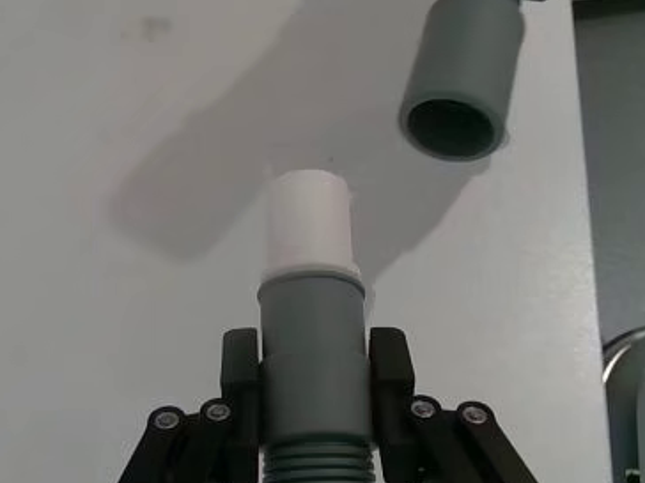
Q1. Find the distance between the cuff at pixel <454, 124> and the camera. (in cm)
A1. 19.4 cm

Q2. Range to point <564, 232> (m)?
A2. 0.323 m

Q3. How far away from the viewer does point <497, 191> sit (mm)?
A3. 335 mm

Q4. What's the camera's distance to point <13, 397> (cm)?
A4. 27.8 cm

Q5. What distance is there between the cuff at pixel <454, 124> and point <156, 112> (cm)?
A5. 21.5 cm

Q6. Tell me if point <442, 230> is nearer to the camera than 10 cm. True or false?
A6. False

